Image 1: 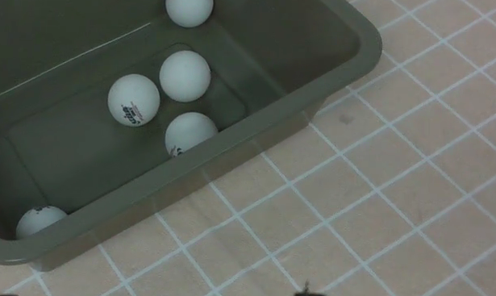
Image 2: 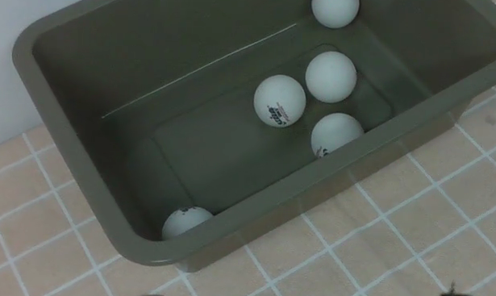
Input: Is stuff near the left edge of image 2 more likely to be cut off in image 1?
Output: yes
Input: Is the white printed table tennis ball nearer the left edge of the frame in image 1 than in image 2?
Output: yes
